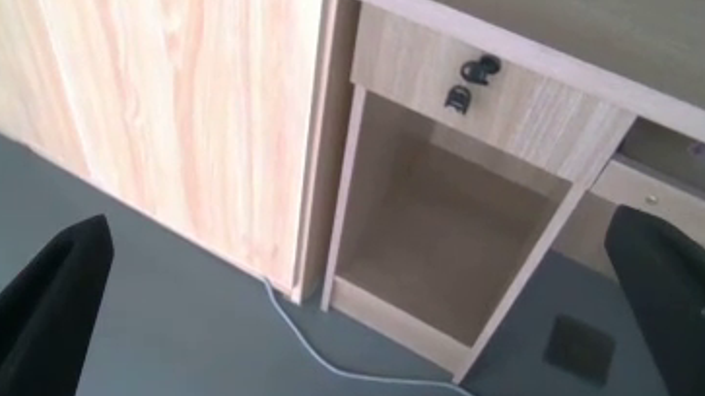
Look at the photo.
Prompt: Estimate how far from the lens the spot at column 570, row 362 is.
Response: I'd say 116.6 cm.

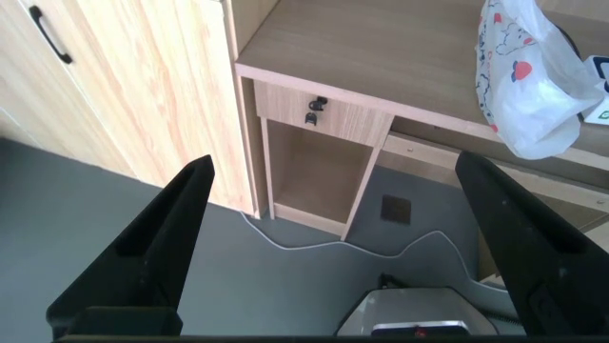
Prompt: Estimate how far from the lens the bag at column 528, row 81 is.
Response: I'd say 42.9 cm.

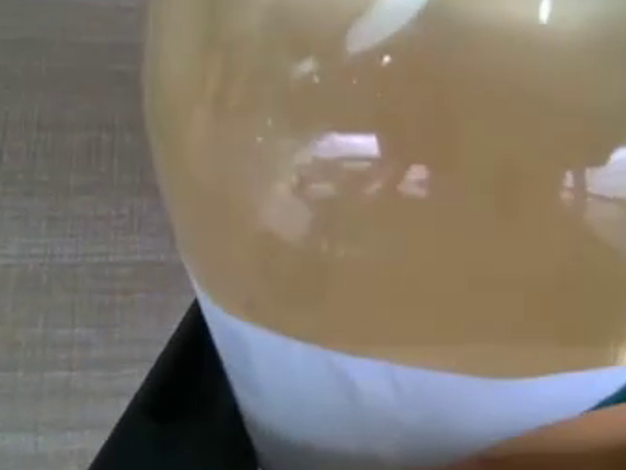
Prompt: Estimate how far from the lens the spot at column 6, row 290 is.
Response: I'd say 18.5 cm.

